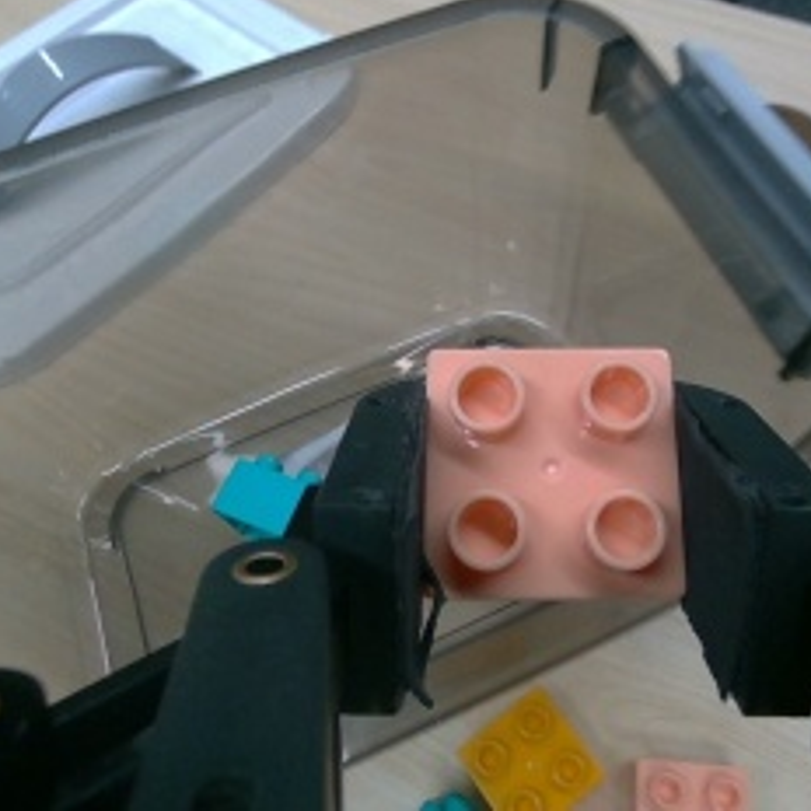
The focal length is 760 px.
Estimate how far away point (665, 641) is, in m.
0.253
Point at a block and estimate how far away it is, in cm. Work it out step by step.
Location: (550, 442)
Edges: (554, 351), (554, 596)
Size in the image = 596 - 351 = 245 px
Physical size ≈ 3.0 cm
Depth = focal length · physical size / size in the image = 760 · 3.0 / 245 = 9.3 cm
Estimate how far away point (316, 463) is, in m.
0.285
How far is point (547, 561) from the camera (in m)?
0.091
